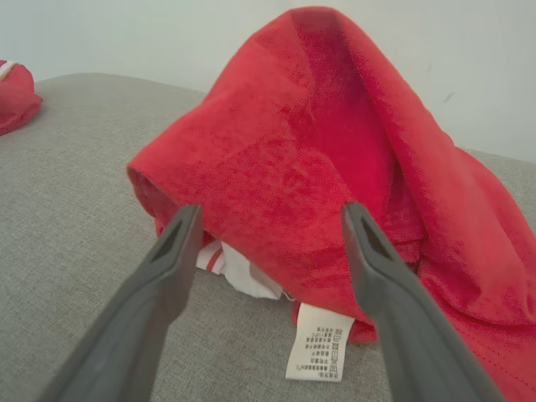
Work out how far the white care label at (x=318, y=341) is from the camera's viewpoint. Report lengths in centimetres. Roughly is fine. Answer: 16
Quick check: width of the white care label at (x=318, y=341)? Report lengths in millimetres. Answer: 25
